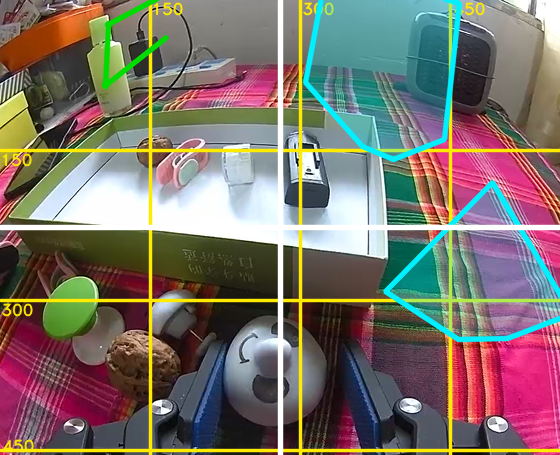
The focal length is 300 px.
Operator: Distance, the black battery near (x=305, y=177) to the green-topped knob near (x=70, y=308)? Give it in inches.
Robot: 5.6
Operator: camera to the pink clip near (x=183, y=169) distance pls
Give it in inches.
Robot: 8.1
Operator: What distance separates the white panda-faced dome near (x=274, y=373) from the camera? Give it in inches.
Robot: 3.7
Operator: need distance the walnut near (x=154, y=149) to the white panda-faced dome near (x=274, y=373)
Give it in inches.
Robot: 7.7
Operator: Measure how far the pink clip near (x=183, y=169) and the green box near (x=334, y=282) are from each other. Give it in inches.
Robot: 5.4
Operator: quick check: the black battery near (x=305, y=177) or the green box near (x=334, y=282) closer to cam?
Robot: green box
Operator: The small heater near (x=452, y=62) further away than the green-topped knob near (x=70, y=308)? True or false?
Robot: True
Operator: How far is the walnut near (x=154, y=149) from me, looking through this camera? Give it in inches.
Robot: 8.7
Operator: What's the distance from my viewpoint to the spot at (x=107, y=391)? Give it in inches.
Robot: 4.2
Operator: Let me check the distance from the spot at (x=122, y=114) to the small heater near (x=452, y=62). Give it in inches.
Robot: 17.5
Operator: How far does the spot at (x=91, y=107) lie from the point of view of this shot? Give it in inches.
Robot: 17.4
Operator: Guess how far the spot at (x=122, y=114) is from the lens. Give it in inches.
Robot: 14.6
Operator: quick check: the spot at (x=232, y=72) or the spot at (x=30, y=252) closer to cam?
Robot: spot at (x=30, y=252)
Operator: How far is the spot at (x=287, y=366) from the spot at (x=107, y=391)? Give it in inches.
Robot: 3.4
